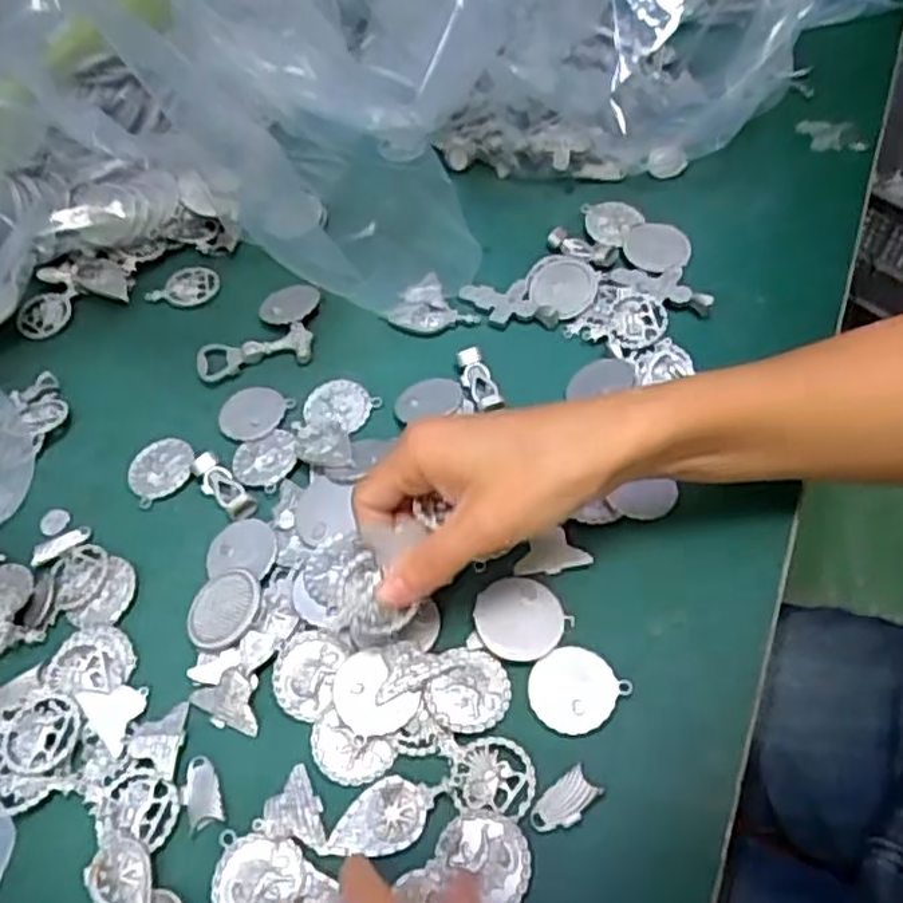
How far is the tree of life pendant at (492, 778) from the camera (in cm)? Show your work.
Edges: (447, 780), (536, 780)
Actual size: about 3.7 cm
Apparent size = 536 - 447 = 89 px
Focal length: about 810 px
Distance = focal length * actual size / apparent size = 810 * 3.7 / 89 = 33.7 cm
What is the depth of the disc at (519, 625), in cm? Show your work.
Edges: (473, 619), (565, 619)
Actual size: about 4.2 cm
Apparent size = 565 - 473 = 92 px
Distance = focal length * actual size / apparent size = 810 * 4.2 / 92 = 37.0 cm
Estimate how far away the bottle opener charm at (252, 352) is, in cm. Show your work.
Edges: (196, 367), (313, 340)
Actual size: about 7.1 cm
Apparent size = sqrt((313 - 196)^2 + (367 - 340)^2) = 120 px
Distance = focal length * actual size / apparent size = 810 * 7.1 / 120 = 47.9 cm
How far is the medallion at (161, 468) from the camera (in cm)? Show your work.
Edges: (129, 489), (193, 448)
Actual size: about 4.1 cm
Apparent size = sqrt((193 - 129)^2 + (489 - 448)^2) = 76 px
Distance = focal length * actual size / apparent size = 810 * 4.1 / 76 = 43.7 cm
